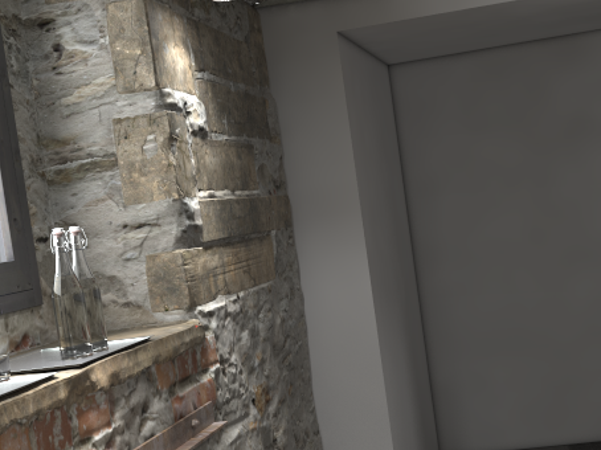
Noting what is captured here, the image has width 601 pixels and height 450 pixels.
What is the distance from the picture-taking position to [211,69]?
12.6 ft

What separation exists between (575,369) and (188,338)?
3112 mm

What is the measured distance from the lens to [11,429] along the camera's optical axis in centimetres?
218

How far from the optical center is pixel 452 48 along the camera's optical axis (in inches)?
221

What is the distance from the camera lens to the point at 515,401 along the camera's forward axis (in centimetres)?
585

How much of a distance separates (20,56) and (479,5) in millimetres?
1864

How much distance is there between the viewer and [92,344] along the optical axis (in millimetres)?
2732

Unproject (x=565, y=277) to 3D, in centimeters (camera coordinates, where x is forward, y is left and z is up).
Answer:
(577, -132, -26)

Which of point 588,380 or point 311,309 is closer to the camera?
point 311,309

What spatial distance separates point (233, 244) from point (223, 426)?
77cm

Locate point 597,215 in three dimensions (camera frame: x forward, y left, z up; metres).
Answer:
(5.72, -1.47, 0.05)

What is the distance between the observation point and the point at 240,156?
4.04 meters

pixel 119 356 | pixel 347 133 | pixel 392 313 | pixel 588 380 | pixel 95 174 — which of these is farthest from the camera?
pixel 588 380

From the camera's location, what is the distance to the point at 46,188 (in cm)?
340

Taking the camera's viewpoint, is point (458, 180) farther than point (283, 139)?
Yes

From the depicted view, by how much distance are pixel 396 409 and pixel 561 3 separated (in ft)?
5.84

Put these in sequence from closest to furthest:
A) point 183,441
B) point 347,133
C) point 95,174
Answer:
point 183,441 → point 95,174 → point 347,133

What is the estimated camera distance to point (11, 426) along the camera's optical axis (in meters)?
2.18

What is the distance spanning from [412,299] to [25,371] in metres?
3.33

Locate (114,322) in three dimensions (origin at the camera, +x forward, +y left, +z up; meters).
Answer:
(3.38, 0.53, -0.28)

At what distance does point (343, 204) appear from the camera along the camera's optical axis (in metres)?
4.61

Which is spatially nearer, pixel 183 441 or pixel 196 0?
pixel 183 441

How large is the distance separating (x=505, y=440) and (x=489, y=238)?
1.03 meters
